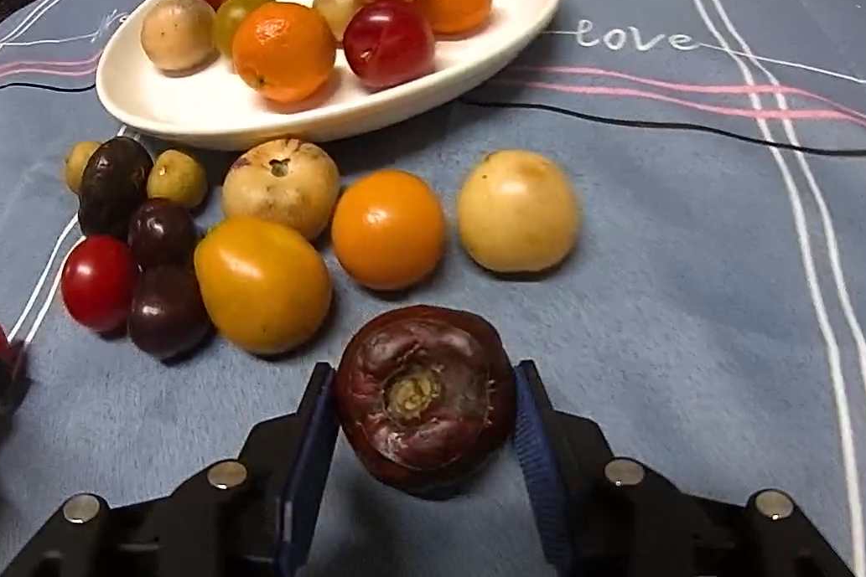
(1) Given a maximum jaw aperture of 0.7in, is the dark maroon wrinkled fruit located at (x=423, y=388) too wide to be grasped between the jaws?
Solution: Yes
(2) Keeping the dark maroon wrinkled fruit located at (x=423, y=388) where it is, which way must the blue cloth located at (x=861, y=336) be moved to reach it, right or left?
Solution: Left
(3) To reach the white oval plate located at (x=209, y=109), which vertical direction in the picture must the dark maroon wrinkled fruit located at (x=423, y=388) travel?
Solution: Up
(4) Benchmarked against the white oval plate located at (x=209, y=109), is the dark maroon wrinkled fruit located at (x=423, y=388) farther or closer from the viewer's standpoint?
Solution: Closer
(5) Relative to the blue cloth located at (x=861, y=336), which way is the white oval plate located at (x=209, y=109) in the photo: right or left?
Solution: Left
